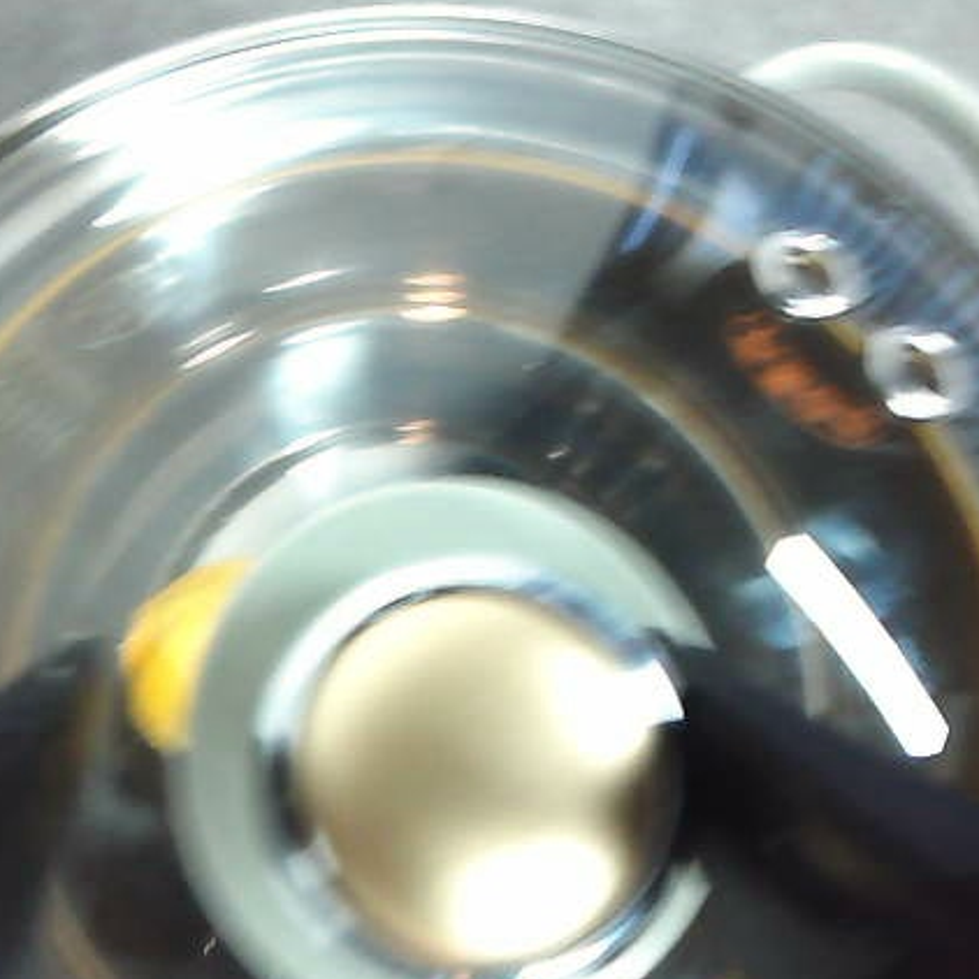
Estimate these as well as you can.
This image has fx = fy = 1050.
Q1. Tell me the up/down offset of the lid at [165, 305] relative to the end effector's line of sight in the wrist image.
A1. up: 28 mm

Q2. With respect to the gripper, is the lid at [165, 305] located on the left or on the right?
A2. left

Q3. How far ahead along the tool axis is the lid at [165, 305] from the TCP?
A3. roughly 90 mm

